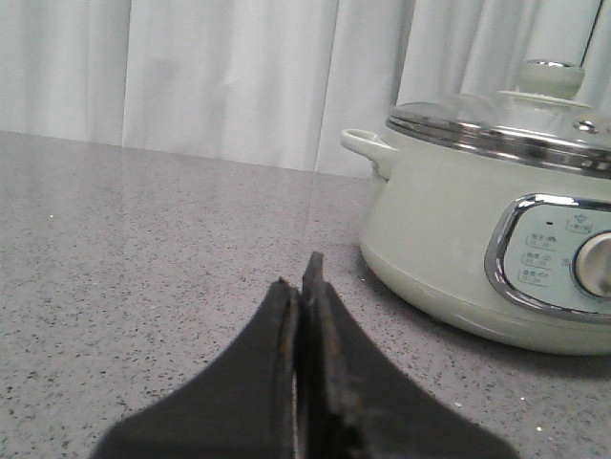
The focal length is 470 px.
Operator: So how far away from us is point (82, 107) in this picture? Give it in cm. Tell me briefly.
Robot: Roughly 73.2 cm from the viewpoint.
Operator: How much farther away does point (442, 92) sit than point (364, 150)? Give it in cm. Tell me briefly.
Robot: My estimate is 41.0 cm.
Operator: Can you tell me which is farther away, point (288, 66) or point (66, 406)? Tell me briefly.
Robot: Point (288, 66) lies farther out.
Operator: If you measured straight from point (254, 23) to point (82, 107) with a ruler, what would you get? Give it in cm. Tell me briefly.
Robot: roughly 29.6 cm
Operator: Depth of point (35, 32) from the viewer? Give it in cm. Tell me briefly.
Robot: 69.2 cm.
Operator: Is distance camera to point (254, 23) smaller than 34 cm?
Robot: no
